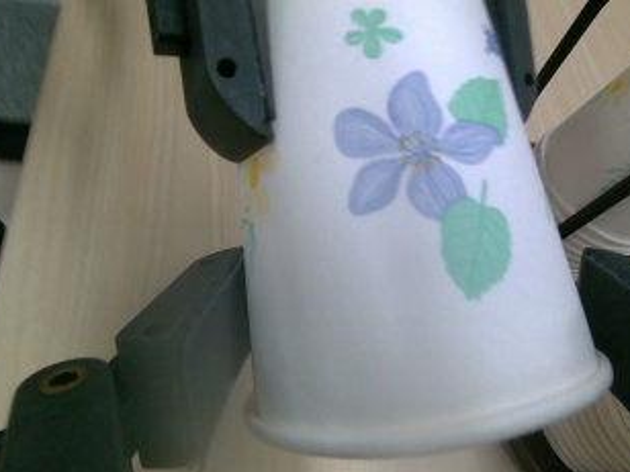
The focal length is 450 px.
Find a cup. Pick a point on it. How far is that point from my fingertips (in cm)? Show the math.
Where the fingertips would meet: at (408, 270), depth ≈ 11.2 cm
Cup: at (426, 354), depth ≈ 6.3 cm
Ahead = object depth − fingertip depth = 6.3 − 11.2 = -4.9 cm
Right of the fingertips ≈ -0.1 cm
Down from the fingertips ≈ 0.9 cm
Distance = √(ahead² + right² + down²) = √((-4.9)² + (-0.1)² + 0.9²) = 5.0 cm
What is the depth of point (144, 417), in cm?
6.3
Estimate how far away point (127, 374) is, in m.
0.062
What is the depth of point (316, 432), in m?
0.066
